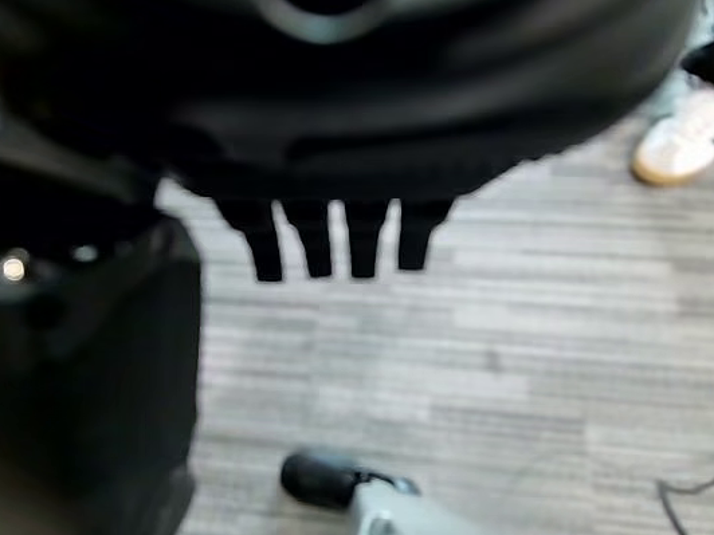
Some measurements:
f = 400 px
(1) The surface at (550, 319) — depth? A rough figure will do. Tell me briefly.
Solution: The camera sees the surface at (550, 319) at a depth of 57 centimeters.
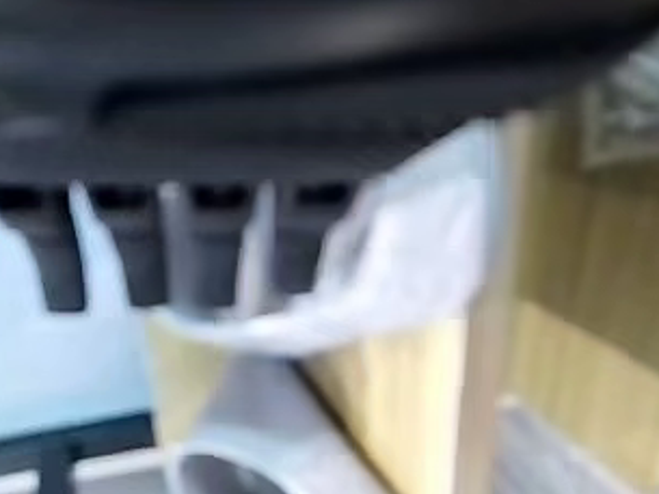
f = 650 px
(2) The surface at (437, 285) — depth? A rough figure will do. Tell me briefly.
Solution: The camera sees the surface at (437, 285) at a depth of 18 centimeters.
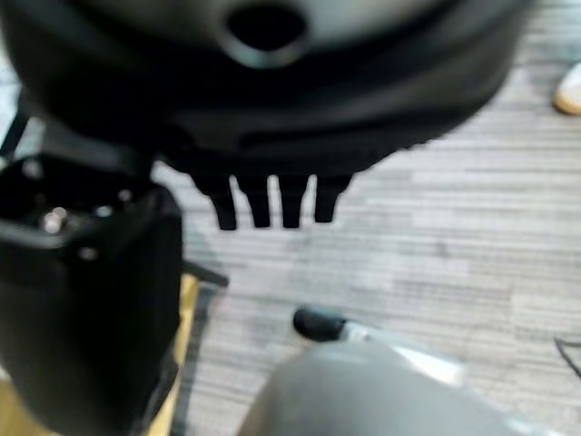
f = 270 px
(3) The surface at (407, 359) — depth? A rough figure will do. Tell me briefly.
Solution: The camera sees the surface at (407, 359) at a depth of 21 centimeters.
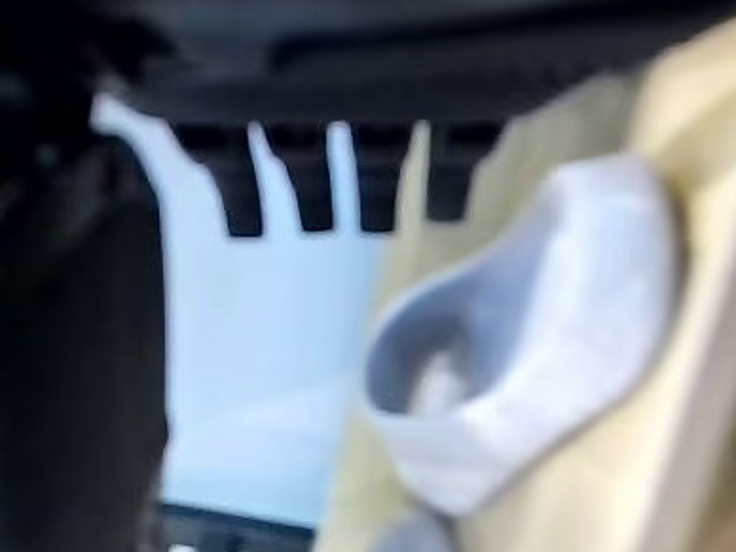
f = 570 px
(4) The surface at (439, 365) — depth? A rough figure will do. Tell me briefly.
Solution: The camera sees the surface at (439, 365) at a depth of 27 centimeters.
